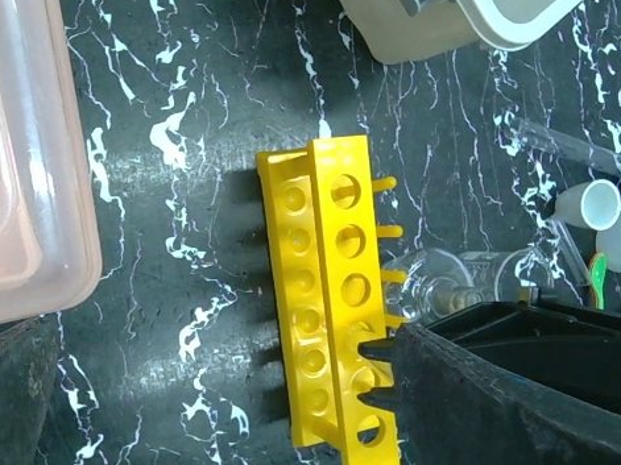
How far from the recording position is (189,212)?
41.8cm

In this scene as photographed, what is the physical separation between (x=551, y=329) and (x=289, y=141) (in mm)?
249

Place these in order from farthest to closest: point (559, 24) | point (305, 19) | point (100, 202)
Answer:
point (559, 24), point (305, 19), point (100, 202)

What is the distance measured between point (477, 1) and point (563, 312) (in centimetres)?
18.1

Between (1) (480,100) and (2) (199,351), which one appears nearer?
(2) (199,351)

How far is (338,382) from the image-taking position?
13.51 inches

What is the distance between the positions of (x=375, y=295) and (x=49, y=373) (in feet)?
0.814

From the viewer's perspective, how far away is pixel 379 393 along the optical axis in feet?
0.972

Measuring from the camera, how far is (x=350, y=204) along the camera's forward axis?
1.217ft

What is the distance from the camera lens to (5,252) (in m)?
0.175

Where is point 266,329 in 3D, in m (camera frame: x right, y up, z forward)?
(-0.035, -0.077, 0.445)

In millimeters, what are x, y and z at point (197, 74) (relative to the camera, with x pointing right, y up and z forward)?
(-85, 117, 421)

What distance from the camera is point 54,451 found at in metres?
0.374

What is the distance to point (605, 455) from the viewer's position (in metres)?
0.070

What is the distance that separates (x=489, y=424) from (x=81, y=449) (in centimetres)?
36.6

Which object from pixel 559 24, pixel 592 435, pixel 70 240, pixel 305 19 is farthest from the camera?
pixel 559 24

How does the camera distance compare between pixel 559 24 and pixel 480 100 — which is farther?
pixel 559 24

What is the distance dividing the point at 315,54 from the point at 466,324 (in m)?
0.257

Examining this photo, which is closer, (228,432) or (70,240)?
(70,240)

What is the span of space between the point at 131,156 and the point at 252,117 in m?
0.098

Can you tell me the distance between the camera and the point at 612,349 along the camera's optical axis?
9.10 inches

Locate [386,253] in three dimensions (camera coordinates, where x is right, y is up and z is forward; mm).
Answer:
(62, -18, 493)

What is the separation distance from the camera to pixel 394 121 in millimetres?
495
